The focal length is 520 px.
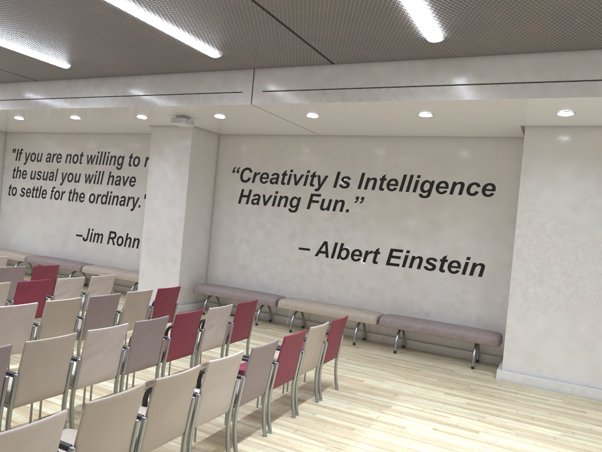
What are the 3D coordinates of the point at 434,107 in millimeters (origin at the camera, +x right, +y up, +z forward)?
(1678, 1492, 6539)

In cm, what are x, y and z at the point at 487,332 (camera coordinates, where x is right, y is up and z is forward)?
(275, -156, 768)

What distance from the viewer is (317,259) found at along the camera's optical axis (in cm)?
945

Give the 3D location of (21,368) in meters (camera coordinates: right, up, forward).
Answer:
(-2.03, -1.03, 3.79)

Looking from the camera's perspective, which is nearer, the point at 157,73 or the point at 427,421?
the point at 427,421

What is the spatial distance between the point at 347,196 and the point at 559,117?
374cm

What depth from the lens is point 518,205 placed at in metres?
7.18

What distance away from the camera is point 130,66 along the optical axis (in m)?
7.84

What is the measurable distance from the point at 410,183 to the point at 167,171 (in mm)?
4553

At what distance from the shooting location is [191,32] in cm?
608

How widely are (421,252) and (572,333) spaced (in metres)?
2.56

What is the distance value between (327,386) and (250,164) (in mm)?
5174

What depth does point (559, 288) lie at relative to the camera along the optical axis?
22.7ft

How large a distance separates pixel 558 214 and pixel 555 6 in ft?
10.6

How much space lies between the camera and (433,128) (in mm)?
7843

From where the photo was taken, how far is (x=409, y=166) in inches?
344

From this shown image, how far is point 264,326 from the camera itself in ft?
30.4

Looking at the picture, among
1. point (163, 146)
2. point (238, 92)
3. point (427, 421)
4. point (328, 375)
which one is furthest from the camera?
point (163, 146)

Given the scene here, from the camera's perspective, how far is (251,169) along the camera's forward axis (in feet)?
33.2

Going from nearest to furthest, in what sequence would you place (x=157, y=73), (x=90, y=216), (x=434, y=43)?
(x=434, y=43) → (x=157, y=73) → (x=90, y=216)

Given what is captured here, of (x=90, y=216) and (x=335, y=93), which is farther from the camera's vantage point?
(x=90, y=216)

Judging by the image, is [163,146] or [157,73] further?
[163,146]

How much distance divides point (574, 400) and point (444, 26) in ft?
15.8
